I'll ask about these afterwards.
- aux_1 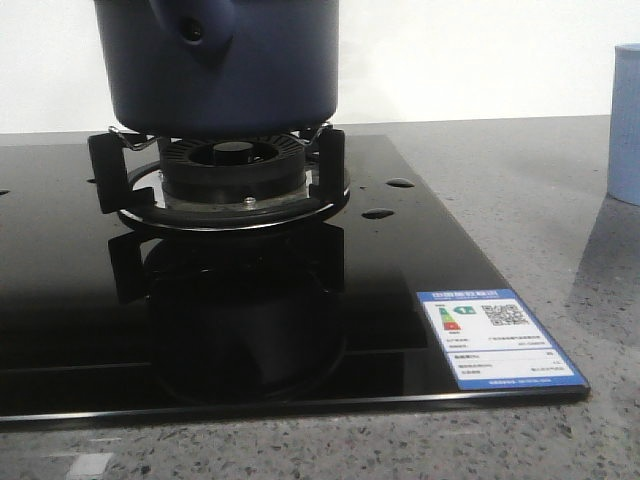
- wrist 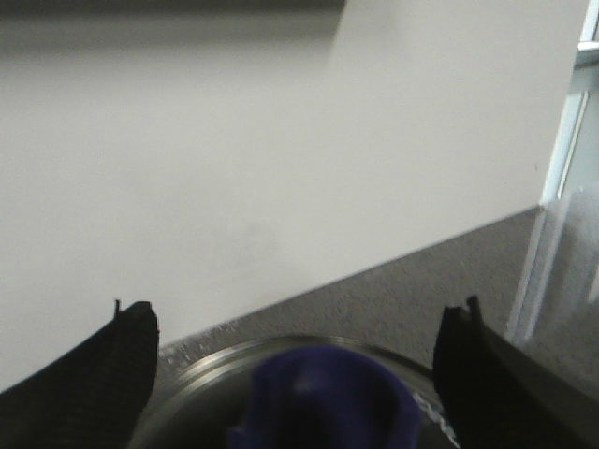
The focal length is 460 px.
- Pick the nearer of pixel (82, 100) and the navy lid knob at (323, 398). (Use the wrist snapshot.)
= navy lid knob at (323, 398)
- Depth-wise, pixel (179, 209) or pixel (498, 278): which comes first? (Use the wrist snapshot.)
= pixel (179, 209)
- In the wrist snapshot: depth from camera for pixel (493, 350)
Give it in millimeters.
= 90
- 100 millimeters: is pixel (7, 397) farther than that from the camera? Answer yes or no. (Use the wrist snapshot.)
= No
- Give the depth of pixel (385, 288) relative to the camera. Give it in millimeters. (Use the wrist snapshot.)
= 516
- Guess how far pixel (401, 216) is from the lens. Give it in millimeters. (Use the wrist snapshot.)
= 556
